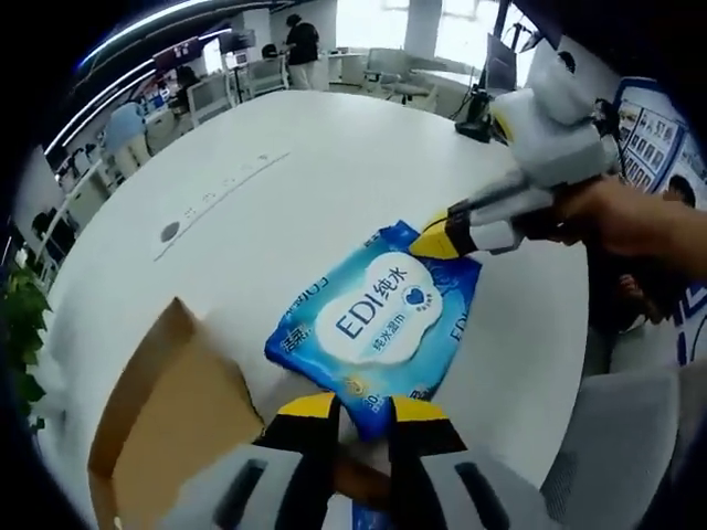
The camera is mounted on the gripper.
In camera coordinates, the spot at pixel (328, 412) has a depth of four inches.
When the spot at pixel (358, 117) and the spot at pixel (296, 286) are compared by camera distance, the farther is the spot at pixel (358, 117).
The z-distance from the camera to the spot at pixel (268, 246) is ten inches.
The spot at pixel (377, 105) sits twenty inches from the camera.
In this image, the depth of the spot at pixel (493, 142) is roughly eighteen inches.
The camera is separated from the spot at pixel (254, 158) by fourteen inches.
